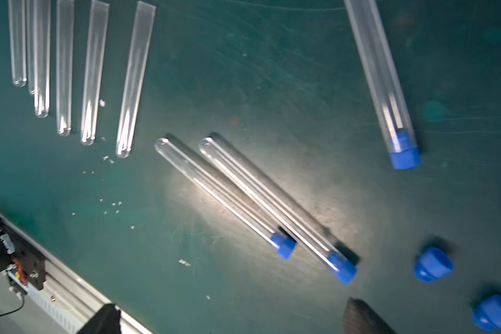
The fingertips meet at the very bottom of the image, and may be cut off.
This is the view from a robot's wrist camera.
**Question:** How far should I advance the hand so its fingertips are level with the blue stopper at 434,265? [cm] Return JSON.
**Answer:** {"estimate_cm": 7.3}

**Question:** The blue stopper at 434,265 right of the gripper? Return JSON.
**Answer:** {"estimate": true}

